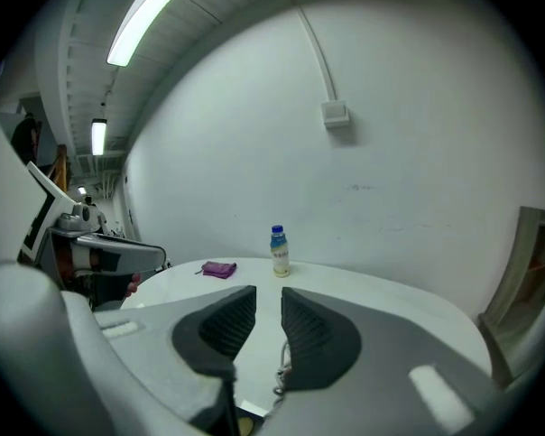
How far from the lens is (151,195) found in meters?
1.286

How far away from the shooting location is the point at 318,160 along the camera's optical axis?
48.9cm

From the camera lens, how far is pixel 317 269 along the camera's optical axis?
533 mm

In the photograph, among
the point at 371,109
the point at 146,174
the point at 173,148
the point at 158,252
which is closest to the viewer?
the point at 158,252

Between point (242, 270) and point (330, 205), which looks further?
point (242, 270)

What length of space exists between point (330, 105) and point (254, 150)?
1.228 feet

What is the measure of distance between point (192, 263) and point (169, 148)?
3.313ft

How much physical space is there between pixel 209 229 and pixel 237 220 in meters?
0.269

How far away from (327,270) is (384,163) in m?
0.461

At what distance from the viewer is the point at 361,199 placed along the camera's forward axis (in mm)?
450

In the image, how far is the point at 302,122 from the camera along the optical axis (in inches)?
18.87

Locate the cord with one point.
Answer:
(281, 373)

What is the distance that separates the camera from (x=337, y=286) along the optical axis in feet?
1.370

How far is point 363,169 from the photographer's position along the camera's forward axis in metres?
0.426

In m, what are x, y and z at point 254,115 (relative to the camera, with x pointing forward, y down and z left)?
(0.561, -0.489, 0.086)

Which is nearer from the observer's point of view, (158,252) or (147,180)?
(158,252)

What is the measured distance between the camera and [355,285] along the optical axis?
403mm

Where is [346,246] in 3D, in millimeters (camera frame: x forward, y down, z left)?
(504, 115, -296)
